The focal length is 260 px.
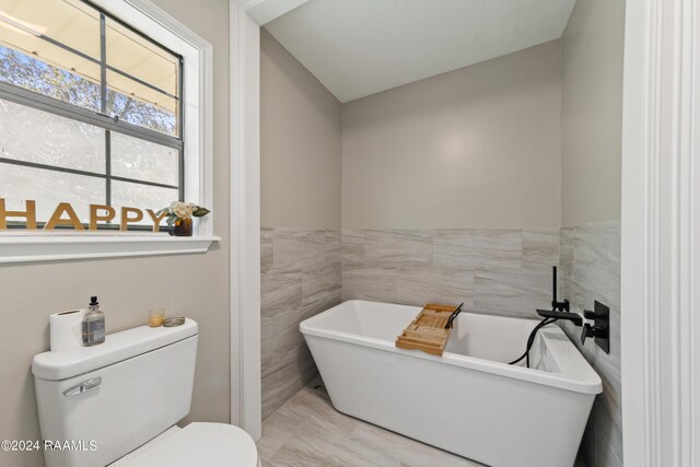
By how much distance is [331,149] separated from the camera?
2.48 metres

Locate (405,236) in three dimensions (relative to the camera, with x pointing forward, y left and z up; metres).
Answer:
(2.34, -0.50, -0.03)

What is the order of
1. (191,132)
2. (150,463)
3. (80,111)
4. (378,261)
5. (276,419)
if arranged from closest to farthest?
(150,463) < (80,111) < (191,132) < (276,419) < (378,261)

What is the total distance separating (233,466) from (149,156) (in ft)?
4.47

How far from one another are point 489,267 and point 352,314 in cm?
120

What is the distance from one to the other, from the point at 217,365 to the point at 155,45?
168 cm

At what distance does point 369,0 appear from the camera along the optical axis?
4.98ft

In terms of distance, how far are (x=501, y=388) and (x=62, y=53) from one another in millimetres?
2392

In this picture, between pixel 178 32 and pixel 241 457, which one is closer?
pixel 241 457

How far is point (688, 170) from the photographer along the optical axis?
55 cm

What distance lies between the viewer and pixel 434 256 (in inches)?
87.4

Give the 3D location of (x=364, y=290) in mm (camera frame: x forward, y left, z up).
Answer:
(2510, -144, -555)

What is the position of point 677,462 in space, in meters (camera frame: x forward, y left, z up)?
(0.57, -0.73, -0.51)

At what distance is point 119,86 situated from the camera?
1174mm

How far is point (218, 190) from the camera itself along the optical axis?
1391mm

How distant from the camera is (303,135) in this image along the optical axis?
6.92ft

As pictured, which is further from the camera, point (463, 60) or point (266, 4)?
point (463, 60)

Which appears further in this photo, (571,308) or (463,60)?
(463,60)

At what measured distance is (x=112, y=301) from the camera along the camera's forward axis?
1013 millimetres

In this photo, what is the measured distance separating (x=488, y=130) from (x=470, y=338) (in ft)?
5.30

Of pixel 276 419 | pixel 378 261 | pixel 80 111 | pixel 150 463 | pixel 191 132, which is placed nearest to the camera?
pixel 150 463

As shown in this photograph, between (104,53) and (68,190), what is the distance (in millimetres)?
633

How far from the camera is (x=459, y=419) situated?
1.37 meters
